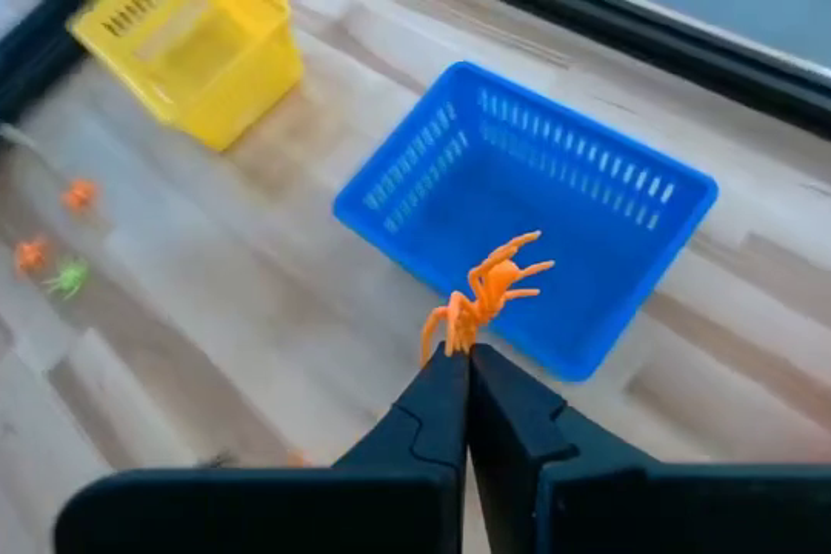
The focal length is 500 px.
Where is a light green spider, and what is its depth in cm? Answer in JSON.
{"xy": [66, 282], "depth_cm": 36.0}
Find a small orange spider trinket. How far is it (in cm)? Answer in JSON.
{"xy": [80, 194], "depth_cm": 38.6}
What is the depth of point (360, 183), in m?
0.268
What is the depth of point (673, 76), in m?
0.313
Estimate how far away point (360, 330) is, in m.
0.300
